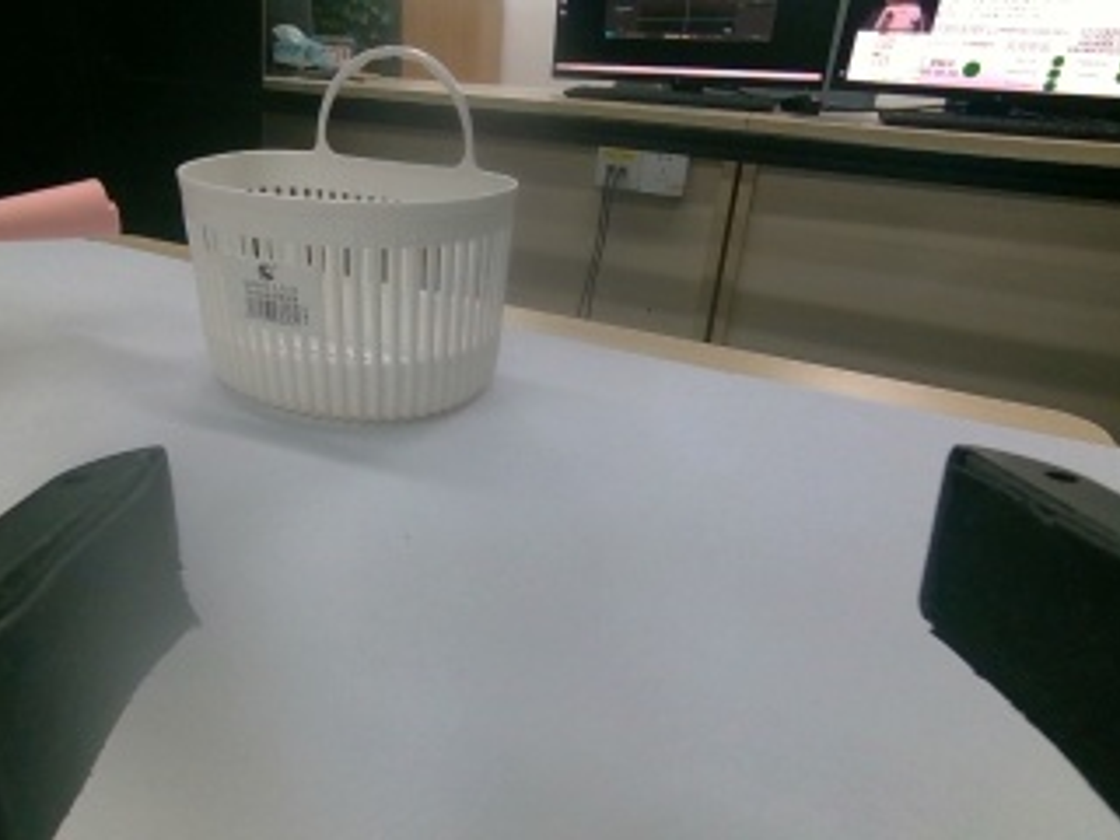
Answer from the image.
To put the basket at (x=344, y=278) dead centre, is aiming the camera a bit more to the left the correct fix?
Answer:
yes
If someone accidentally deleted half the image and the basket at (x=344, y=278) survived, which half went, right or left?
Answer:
right
